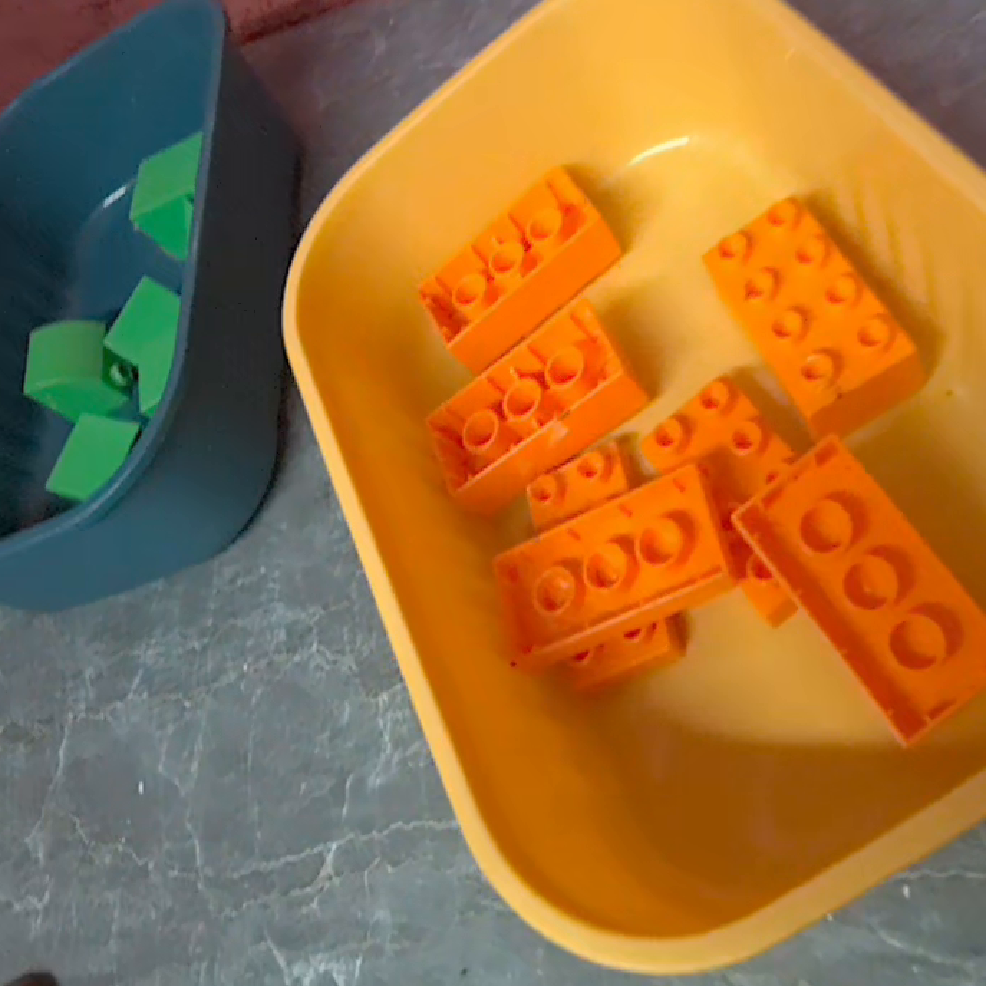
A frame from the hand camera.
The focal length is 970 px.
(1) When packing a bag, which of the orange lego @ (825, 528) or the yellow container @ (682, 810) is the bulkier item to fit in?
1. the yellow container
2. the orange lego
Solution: 1
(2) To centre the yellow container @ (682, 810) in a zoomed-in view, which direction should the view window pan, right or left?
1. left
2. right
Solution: 2
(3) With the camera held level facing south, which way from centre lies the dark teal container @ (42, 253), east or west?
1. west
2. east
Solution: 2
